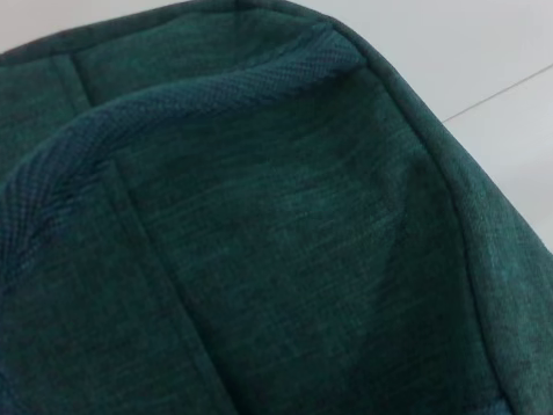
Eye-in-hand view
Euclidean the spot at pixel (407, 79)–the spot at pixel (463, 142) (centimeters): 15.0
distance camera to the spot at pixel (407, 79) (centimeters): 59.8
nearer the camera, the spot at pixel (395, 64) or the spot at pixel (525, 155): spot at pixel (395, 64)
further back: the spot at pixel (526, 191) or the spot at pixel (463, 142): spot at pixel (526, 191)
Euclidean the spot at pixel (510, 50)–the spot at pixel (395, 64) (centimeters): 11.6
